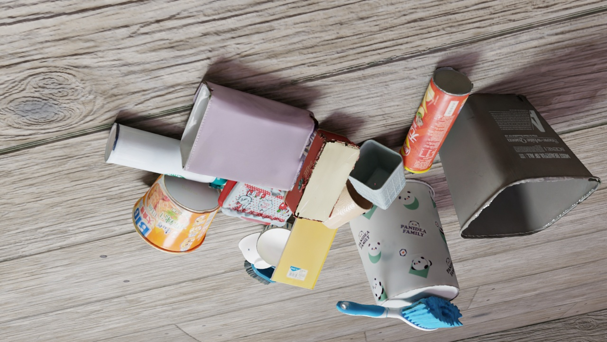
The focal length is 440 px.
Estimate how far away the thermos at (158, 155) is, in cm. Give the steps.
Edges: (104, 152), (226, 180)
Physical span parallel to the image plane ≈ 22.0 cm
Span in the image = √((226 − 104)² + (180 − 152)²) = 125 px
Depth = focal length × physical span ÷ span in the image = 440 × 22.0 ÷ 125 = 77.4 cm
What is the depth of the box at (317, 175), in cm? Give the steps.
Edges: (341, 135), (302, 218)
Physical span parallel to the image plane ≈ 17.3 cm
Span in the image = √((341 − 302)² + (218 − 135)²) = 92 px
Depth = focal length × physical span ÷ span in the image = 440 × 17.3 ÷ 92 = 82.7 cm
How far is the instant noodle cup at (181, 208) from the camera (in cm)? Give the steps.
Edges: (132, 209), (219, 208)
Physical span parallel to the image plane ≈ 16.4 cm
Span in the image = √((219 − 132)² + (209 − 208)²) = 87 px
Depth = focal length × physical span ÷ span in the image = 440 × 16.4 ÷ 87 = 82.9 cm
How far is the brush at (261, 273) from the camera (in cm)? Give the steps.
Edges: (243, 263), (274, 271)
Physical span parallel to the image plane ≈ 8.8 cm
Span in the image = √((274 − 243)² + (271 − 263)²) = 32 px
Depth = focal length × physical span ÷ span in the image = 440 × 8.8 ÷ 32 = 121.0 cm
